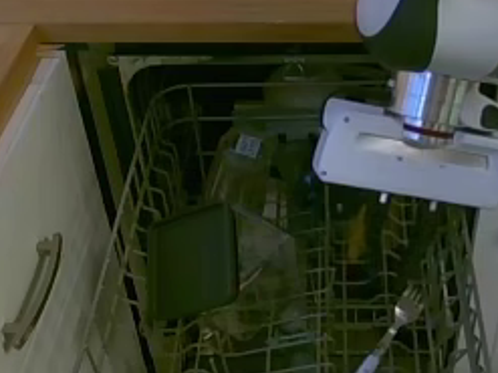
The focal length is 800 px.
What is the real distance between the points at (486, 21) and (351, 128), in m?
0.185
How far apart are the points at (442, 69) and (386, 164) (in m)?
0.151
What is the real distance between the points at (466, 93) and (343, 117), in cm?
12.0
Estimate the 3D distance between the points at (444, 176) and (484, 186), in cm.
4.4
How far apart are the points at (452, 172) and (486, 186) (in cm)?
3.9
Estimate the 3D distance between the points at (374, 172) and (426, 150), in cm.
5.7
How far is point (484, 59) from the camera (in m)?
0.658
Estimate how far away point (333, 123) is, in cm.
76.4
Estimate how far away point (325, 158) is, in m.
0.766
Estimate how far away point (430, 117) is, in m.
0.752
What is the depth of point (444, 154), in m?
0.789
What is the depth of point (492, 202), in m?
0.802
